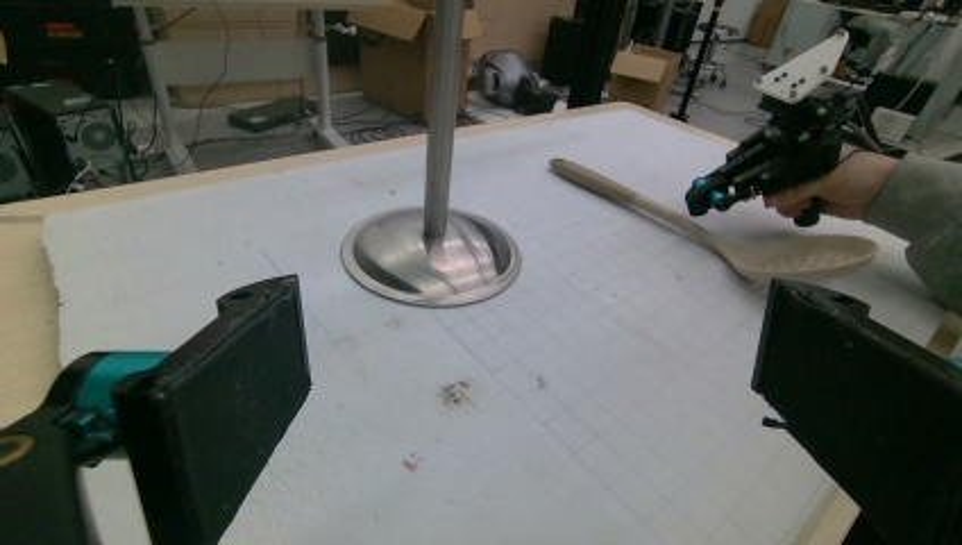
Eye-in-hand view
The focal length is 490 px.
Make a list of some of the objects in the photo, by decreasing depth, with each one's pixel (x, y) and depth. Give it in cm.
- black computer tower: [563, 42], 296.0 cm
- white desk: [922, 48], 295.8 cm
- black computer tower: [906, 94], 285.6 cm
- cardboard box: [645, 76], 258.0 cm
- cardboard box: [398, 37], 214.3 cm
- white desk: [166, 62], 163.1 cm
- black computer tower: [66, 132], 132.8 cm
- black computer tower: [17, 185], 123.8 cm
- wooden spoon: [792, 257], 46.8 cm
- metal pole with round base: [434, 255], 40.5 cm
- white desk: [606, 396], 30.9 cm

